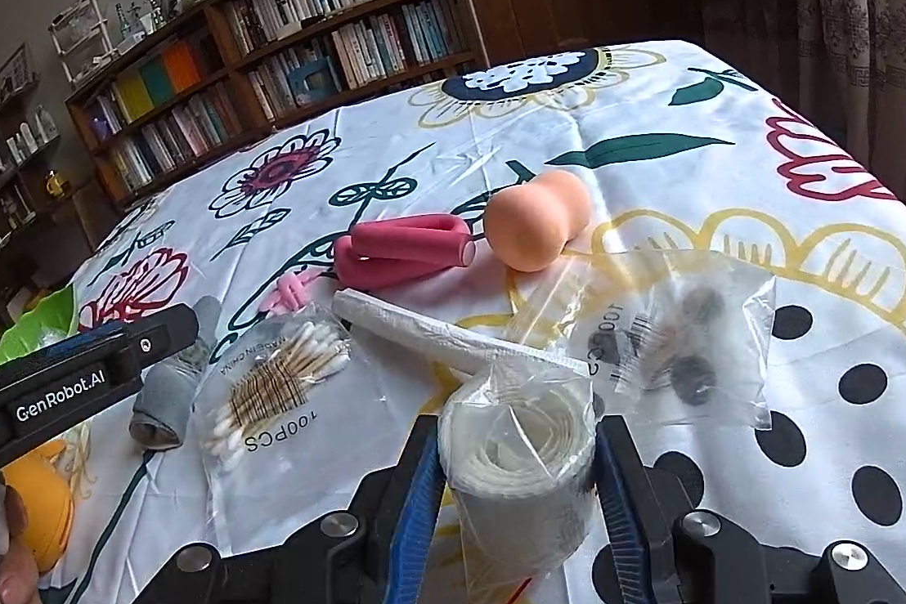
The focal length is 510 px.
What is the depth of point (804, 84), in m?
1.163
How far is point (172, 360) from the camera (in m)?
0.210
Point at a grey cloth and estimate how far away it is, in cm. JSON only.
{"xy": [163, 402], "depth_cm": 19.2}
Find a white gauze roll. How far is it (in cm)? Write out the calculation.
Position in the image: (518, 428)
Edge pixels: (446, 479), (591, 469)
Apparent span = sqrt((591 - 446)^2 + (479 - 469)^2) = 145 px
Actual span: about 3.0 cm
Depth = focal length * actual span / apparent span = 510 * 3.0 / 145 = 10.6 cm
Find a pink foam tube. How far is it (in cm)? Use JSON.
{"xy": [441, 240], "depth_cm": 21.8}
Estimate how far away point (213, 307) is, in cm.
24.0
